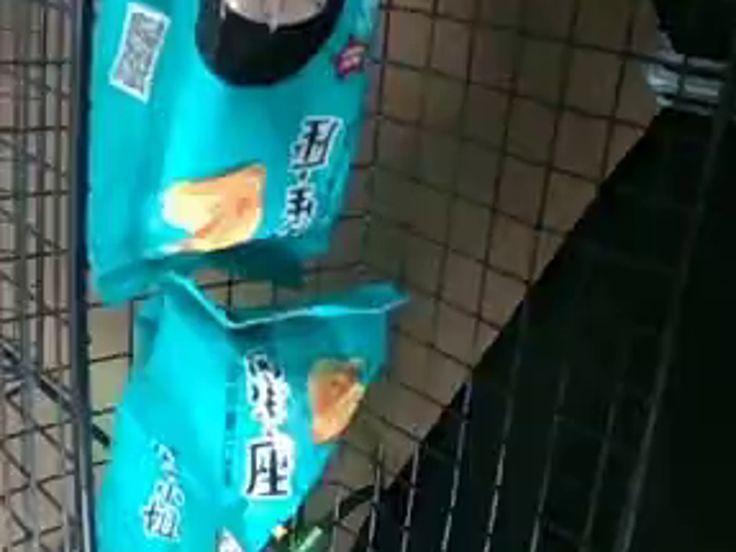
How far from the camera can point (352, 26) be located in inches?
6.98

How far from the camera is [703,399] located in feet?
2.594

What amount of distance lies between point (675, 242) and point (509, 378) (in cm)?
19.0

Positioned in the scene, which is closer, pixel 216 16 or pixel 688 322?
pixel 216 16

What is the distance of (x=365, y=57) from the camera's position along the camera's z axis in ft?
0.605

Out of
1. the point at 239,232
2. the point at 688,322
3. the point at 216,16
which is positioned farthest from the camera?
the point at 688,322

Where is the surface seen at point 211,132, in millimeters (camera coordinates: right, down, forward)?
(-26, -24, 166)

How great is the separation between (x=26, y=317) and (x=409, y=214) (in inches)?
16.70

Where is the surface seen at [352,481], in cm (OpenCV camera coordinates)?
(-1.4, 17.4, 84.5)

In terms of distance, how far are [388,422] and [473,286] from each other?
0.139 meters

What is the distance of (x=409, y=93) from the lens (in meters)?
0.744

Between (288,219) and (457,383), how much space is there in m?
0.727

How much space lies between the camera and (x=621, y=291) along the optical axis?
88.5cm

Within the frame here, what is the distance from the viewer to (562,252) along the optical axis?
936mm

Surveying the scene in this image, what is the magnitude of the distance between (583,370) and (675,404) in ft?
0.301

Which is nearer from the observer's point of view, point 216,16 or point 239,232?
point 216,16

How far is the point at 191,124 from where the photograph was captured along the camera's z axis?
16.4 cm

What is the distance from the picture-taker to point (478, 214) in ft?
2.772

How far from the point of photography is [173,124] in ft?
0.536

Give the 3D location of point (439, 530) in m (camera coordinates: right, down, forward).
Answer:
(0.064, 0.229, 0.902)

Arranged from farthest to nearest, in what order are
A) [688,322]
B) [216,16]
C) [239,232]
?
[688,322], [239,232], [216,16]

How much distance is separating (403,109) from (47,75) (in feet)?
1.284
